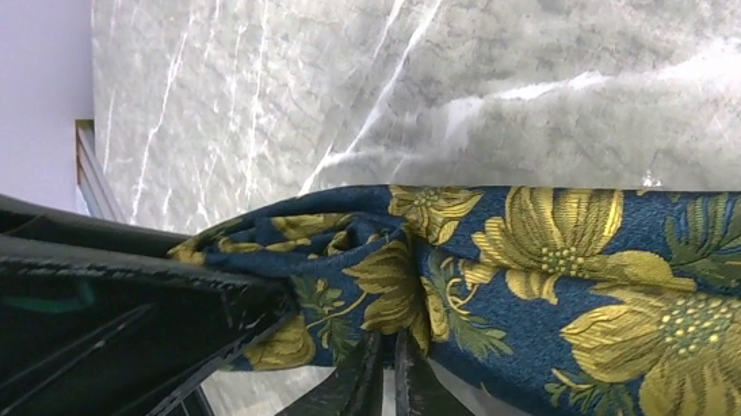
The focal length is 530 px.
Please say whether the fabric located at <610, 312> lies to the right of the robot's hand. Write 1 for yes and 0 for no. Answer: 1
